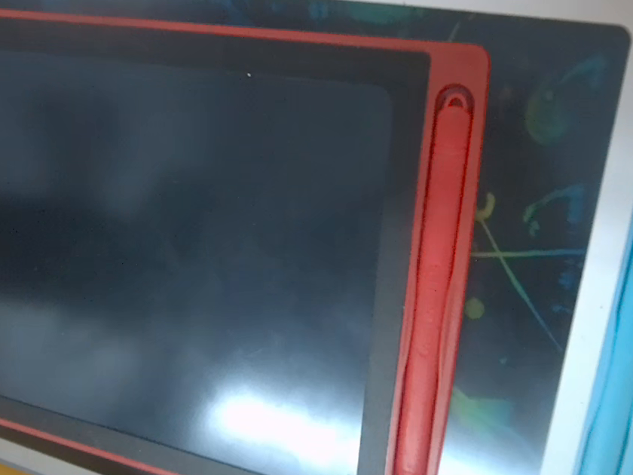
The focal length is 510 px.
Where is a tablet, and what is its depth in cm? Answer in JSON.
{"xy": [178, 209], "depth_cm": 14.5}
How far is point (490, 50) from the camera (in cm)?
11.9
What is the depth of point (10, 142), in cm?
15.3
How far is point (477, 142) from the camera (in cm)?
12.3
